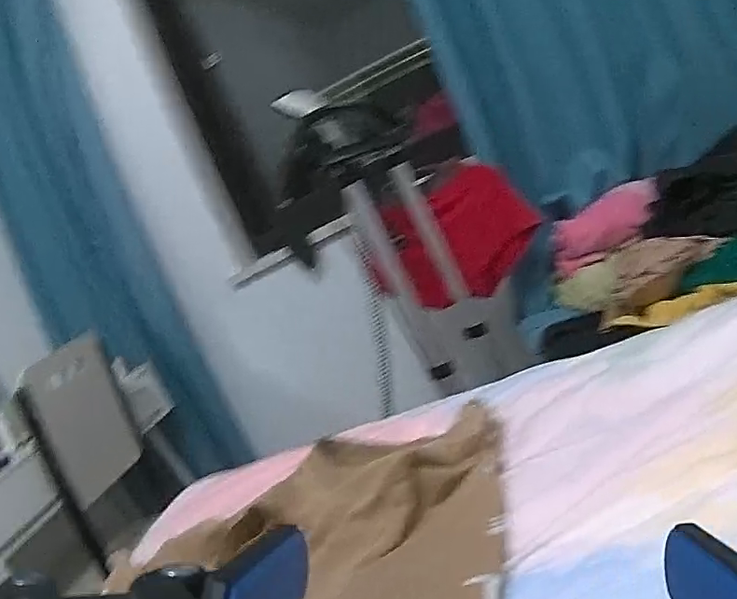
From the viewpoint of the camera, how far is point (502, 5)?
5.130ft

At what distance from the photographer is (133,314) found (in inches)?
83.32

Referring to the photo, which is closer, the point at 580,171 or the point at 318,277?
the point at 580,171

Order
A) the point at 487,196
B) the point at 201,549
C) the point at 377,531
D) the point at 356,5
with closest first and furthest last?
the point at 377,531, the point at 201,549, the point at 487,196, the point at 356,5

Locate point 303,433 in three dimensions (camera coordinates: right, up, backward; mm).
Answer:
(-206, -409, -2123)

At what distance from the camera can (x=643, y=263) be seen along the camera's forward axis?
4.141 ft

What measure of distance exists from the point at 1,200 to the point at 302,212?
1070 mm

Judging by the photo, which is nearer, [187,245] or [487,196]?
[487,196]

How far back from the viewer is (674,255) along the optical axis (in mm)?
1234

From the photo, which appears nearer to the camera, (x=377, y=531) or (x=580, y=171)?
(x=377, y=531)

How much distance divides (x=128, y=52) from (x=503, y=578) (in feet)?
6.688

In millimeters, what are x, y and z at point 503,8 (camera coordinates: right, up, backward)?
(301, 714, -1565)

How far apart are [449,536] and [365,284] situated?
1.483m

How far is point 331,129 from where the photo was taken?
129.2 cm

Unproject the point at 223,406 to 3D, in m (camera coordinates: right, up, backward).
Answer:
(-0.468, -0.329, -2.163)

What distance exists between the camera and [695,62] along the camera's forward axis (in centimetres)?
151.3

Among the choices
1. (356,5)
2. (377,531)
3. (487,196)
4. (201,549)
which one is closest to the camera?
(377,531)

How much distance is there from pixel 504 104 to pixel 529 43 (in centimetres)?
16.7

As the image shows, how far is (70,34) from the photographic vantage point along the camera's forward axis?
203.0 cm

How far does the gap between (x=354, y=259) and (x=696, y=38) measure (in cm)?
108.9

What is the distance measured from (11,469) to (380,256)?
3.175 feet

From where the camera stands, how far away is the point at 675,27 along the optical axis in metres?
1.502

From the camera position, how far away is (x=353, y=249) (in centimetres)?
193.8
